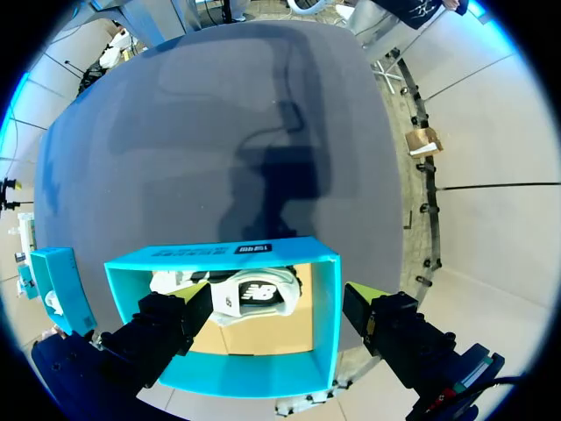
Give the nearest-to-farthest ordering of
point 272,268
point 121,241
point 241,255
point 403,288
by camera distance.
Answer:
1. point 241,255
2. point 272,268
3. point 121,241
4. point 403,288

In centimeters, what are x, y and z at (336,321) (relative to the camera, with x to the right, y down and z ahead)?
(8.1, 15.1, 22.3)

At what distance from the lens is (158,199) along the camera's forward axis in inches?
13.23

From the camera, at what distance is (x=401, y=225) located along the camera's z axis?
37.3 cm

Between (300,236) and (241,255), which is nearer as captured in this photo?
(241,255)

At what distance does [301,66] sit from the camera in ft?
1.117

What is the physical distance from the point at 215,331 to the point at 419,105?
2097mm

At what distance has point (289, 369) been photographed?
0.305 meters

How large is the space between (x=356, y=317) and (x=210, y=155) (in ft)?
1.171

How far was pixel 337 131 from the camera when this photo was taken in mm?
353

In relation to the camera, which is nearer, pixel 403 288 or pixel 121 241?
pixel 121 241

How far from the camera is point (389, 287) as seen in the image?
37.9 centimetres

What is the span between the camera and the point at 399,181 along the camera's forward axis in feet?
1.208

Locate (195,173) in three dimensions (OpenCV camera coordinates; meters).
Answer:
(-0.167, -0.083, 0.339)

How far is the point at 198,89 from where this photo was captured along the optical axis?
329 millimetres

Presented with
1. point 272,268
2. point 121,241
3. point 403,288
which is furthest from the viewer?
point 403,288

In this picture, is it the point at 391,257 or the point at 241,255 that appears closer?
the point at 241,255

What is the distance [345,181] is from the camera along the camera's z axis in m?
0.359

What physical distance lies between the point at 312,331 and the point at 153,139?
0.573 m

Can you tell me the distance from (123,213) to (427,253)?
1.929 metres

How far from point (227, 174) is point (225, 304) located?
9.20 inches

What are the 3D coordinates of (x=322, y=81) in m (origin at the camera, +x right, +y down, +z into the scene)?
(0.101, -0.315, 0.345)

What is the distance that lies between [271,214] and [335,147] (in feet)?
0.625
